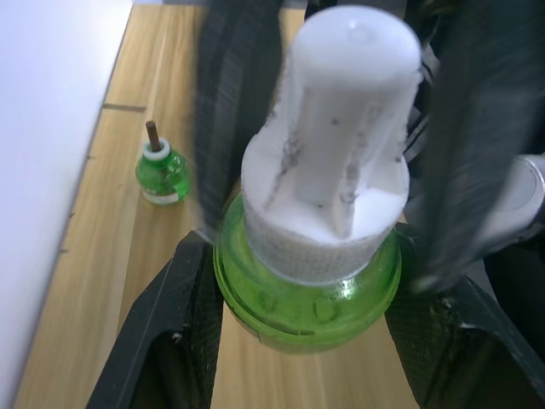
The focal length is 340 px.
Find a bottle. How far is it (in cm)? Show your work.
Pixel: (307, 259)
Opposite edges: (245, 153), (404, 203)
Size in the image = √((404 − 245)² + (203 − 153)²) = 167 px
Actual size ≈ 2.8 cm
Depth = focal length × actual size ÷ size in the image = 340 × 2.8 ÷ 167 = 5.7 cm
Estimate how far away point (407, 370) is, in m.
0.070
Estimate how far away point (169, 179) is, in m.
0.262
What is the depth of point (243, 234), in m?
0.064
